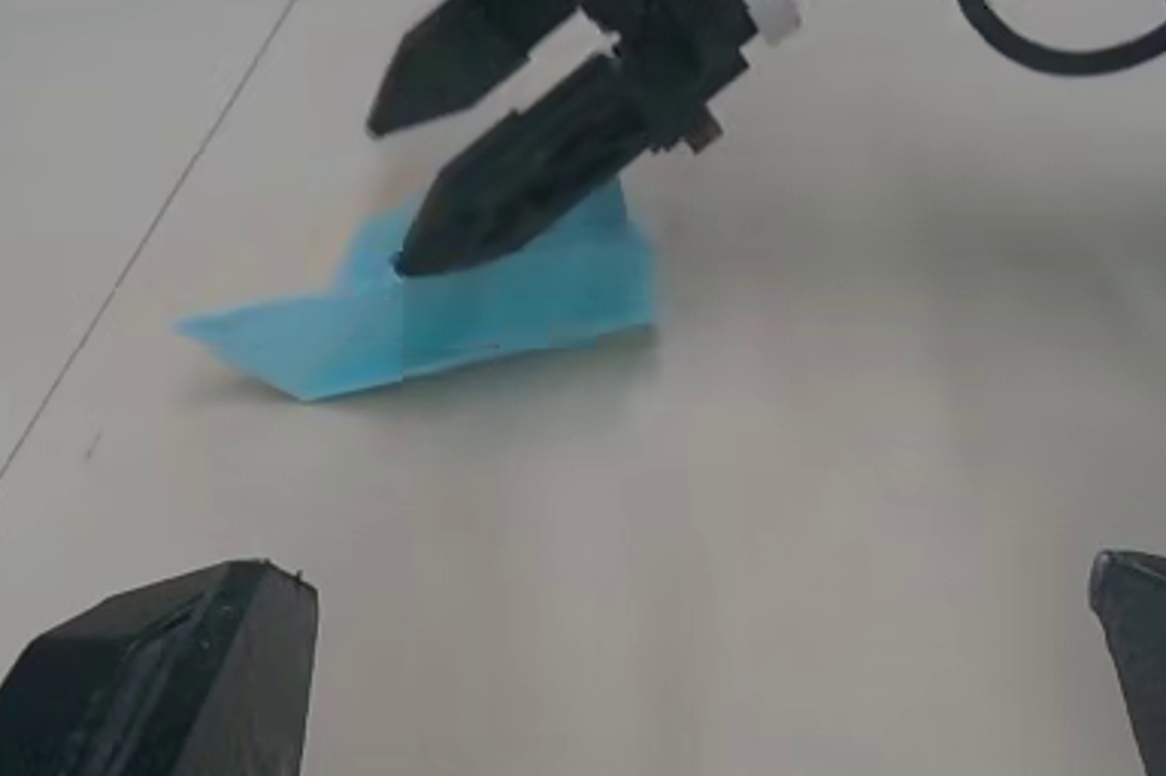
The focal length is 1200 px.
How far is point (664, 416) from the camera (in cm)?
33.3
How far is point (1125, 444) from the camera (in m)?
0.333
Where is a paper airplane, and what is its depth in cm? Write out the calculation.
Location: (449, 313)
Opposite edges: (188, 338), (645, 244)
Size in pixels = sqrt((645 - 188)**2 + (338 - 244)**2) = 467 px
Actual size ~ 13.6 cm
Distance from the camera = focal length * actual size / size in pixels = 1200 * 13.6 / 467 = 34.9 cm
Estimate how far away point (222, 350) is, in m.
0.343
